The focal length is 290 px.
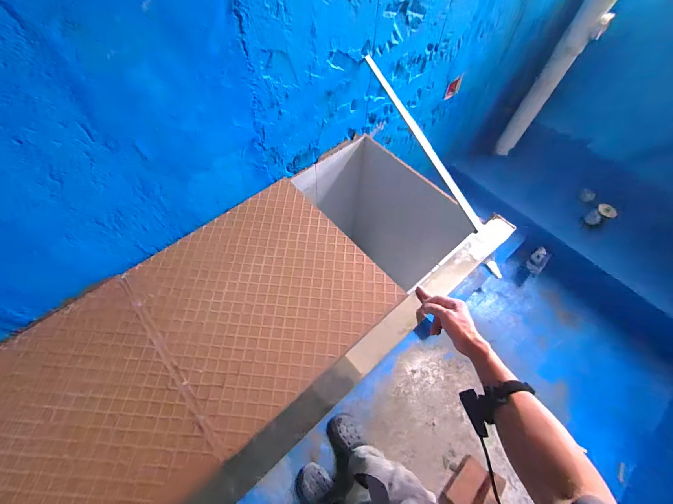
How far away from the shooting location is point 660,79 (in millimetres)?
1450

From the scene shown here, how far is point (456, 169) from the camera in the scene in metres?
1.979

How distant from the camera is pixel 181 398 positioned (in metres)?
0.577

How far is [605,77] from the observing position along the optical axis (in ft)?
5.176

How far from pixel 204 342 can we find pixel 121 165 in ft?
1.297

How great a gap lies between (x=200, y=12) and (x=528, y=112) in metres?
1.872

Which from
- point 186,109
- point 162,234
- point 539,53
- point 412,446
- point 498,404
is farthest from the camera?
point 539,53

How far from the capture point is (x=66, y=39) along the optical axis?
15.86 inches

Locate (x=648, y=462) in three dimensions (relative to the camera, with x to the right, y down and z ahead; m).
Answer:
(1.127, 0.760, 1.035)

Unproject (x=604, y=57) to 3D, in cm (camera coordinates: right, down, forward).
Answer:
(141.9, -103.4, 152.2)

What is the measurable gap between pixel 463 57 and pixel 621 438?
5.216 feet

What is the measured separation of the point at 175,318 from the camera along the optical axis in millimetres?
658

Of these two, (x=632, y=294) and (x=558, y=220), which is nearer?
(x=632, y=294)

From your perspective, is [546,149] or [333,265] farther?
[546,149]

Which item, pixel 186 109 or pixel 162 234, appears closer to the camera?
pixel 186 109

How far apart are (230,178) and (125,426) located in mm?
576

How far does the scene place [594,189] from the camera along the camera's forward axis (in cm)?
168.1

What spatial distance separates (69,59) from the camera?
1.362 ft

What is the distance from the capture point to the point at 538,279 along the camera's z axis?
1677 millimetres

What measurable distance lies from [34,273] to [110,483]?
444mm

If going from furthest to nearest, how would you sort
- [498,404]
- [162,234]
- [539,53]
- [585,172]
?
[585,172] > [539,53] > [162,234] > [498,404]

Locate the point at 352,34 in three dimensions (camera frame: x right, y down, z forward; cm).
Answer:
(3.9, -53.0, 69.9)

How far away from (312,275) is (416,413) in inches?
40.74
